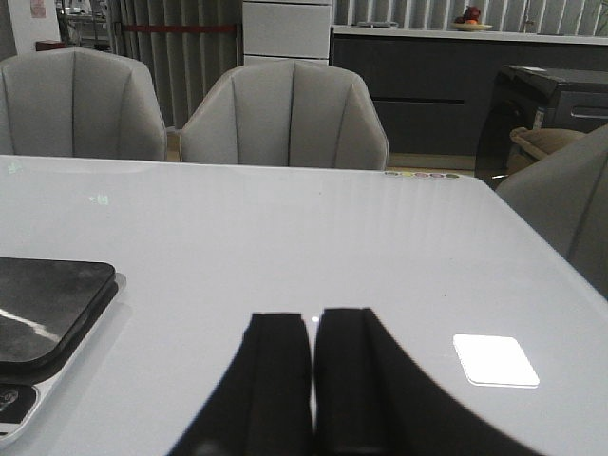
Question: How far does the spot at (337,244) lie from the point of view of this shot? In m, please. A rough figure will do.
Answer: Estimated at 0.59 m.

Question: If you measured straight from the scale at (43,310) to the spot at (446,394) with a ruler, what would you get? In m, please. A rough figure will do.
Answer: Roughly 0.38 m.

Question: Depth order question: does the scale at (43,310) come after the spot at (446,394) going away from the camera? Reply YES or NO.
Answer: YES.

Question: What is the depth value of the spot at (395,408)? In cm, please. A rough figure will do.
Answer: Approximately 8 cm.

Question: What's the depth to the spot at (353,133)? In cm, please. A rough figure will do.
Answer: Its depth is about 105 cm.

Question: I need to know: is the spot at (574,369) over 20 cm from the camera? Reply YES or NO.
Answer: YES.

